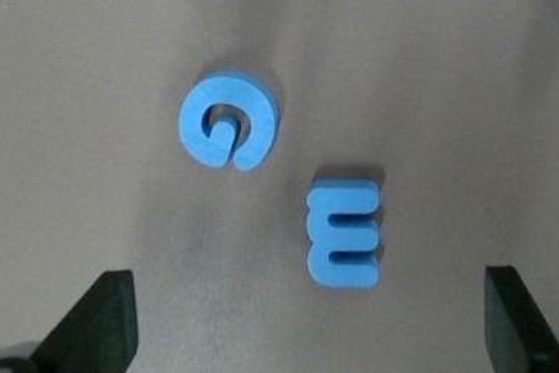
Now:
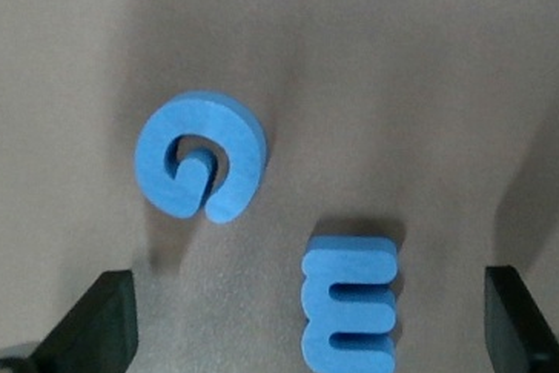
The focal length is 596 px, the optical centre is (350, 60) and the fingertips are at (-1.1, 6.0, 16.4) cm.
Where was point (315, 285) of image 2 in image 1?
[317, 216]
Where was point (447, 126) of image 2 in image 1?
[415, 95]
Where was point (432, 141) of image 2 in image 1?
[404, 107]
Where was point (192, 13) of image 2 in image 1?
[219, 11]
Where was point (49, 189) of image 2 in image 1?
[112, 148]
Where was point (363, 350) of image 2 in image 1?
[354, 265]
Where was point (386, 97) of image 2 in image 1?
[368, 73]
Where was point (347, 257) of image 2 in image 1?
[341, 194]
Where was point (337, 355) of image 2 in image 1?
[334, 268]
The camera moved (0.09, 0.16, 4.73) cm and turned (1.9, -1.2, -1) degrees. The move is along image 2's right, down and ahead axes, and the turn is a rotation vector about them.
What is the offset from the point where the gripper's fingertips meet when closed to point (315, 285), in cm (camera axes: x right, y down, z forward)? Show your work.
Match in image 1: (317, 216)
Lens distortion: small
Without the rotation = (317, 216) rotated by (-1.9, 1.2, 1) degrees = (326, 237)
Parallax in y = 237 - 285 = -48 px
Pixels from centre = 237 - 60 = 177 px
Depth = (focal length * move down - pixels from centre * move ahead) / parallax = (596 * 0.16 - 177 * 4.73) / (-48) = (95.36 - 837.21) / (-48) = -741.85 / (-48) = 15.5 cm
Right of the camera = (x - centre x) * depth / focal length = (315 - 350) * 15.5 / 596 = -0.9 cm
Down from the camera = (y - centre y) * depth / focal length = (285 - 60) * 15.5 / 596 = 5.9 cm
From the fingertips = (right, down, depth) - fingertips = (-0.9, 5.9, 15.5) - (-1.1, 6.0, 16.4) = (0.2, -0.1, -0.9) cm
Between the fingers? yes
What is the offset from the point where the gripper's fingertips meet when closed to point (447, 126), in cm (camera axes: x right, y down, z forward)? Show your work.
Match in image 1: (415, 95)
Lens distortion: small
Without the rotation = (415, 95) rotated by (-1.9, 1.2, 1) degrees = (427, 116)
Parallax in x = 427 - 447 = -20 px
Pixels from centre = 427 - 350 = 77 px
Depth = (focal length * move right - pixels from centre * move ahead) / parallax = (596 * 0.09 - 77 * 4.73) / (-20) = (53.64 - 364.21) / (-20) = -310.57 / (-20) = 15.5 cm
Right of the camera = (x - centre x) * depth / focal length = (447 - 350) * 15.5 / 596 = 2.5 cm
Down from the camera = (y - centre y) * depth / focal length = (126 - 60) * 15.5 / 596 = 1.7 cm
From the fingertips = (right, down, depth) - fingertips = (2.5, 1.7, 15.5) - (-1.1, 6.0, 16.4) = (3.6, -4.3, -0.9) cm
Between the fingers? no
